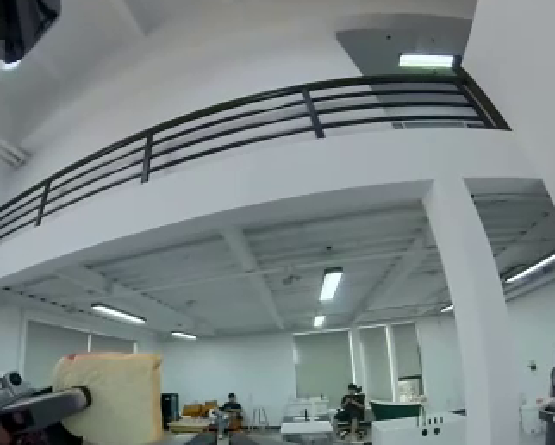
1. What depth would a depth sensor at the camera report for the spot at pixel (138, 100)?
Maybe 3.06 m.
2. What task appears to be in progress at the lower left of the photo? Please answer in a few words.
Gripping a pale yellow, block-like object.
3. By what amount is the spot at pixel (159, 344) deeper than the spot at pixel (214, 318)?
Roughly 1.06 m.
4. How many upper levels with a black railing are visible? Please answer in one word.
One
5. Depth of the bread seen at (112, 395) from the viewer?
It's 0.18 m away.
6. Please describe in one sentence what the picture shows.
The picture shows a spacious white room with a railed upper level, ceiling lights, people in the background, and a pale yellow block-like object beside a dark gripper at the lower left.
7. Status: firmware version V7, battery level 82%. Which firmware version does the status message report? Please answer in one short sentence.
The reported firmware version is V7.
